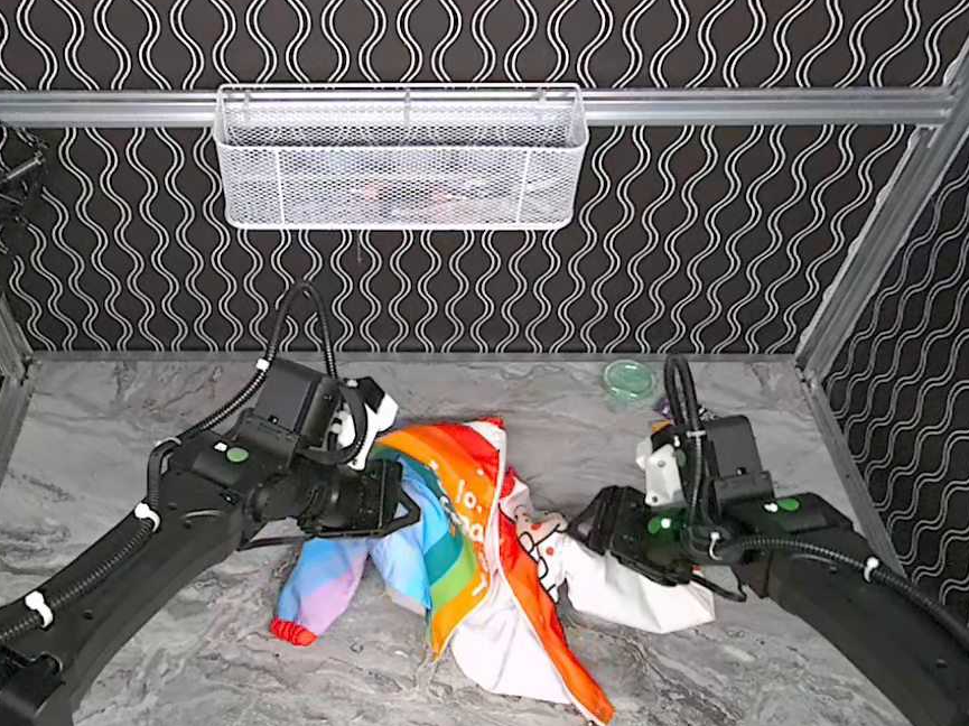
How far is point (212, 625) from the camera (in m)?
0.960
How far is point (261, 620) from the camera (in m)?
0.962
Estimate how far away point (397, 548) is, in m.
0.797
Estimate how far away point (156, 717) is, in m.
0.892
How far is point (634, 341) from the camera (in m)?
1.249
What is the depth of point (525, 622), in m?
0.921
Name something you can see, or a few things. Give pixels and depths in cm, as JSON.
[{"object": "green round plastic lid", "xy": [626, 377], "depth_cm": 118.2}]
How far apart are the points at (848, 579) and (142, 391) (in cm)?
91.2
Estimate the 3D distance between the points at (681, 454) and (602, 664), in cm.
33.0
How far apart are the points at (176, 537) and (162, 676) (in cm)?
43.9
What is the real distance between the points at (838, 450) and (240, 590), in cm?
85.8
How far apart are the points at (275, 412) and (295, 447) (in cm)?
3.2
